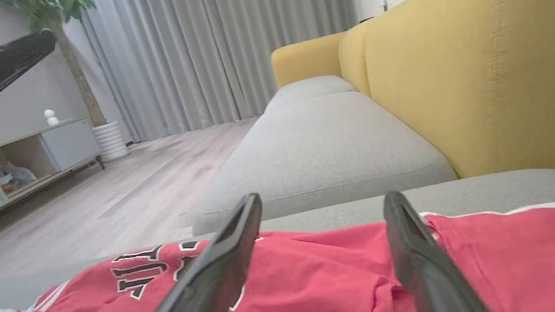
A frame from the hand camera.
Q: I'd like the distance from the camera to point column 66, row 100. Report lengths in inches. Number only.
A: 125.4
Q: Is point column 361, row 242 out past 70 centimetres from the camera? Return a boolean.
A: False
